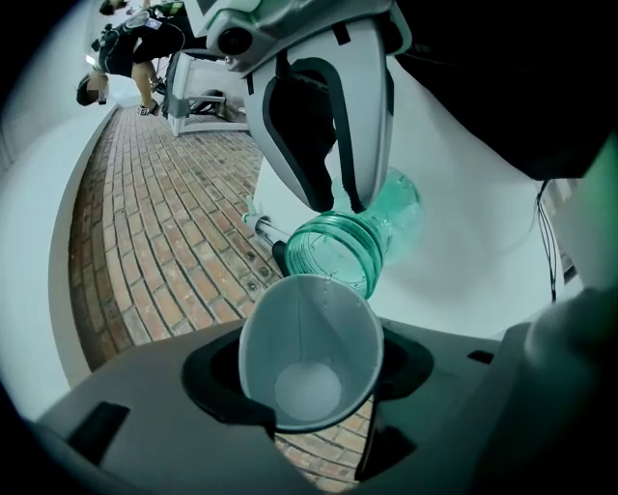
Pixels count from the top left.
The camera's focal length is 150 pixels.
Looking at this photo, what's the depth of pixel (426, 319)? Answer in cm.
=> Estimated at 30.0 cm.
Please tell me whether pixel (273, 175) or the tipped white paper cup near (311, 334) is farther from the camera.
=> The farther one is pixel (273, 175).
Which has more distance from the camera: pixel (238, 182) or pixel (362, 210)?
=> The farther one is pixel (238, 182).
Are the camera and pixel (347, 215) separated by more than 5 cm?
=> yes
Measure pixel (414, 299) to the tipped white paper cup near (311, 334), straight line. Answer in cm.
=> Straight line: 33.2 cm.
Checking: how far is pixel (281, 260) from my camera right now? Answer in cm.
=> The camera is 41.1 cm from pixel (281, 260).
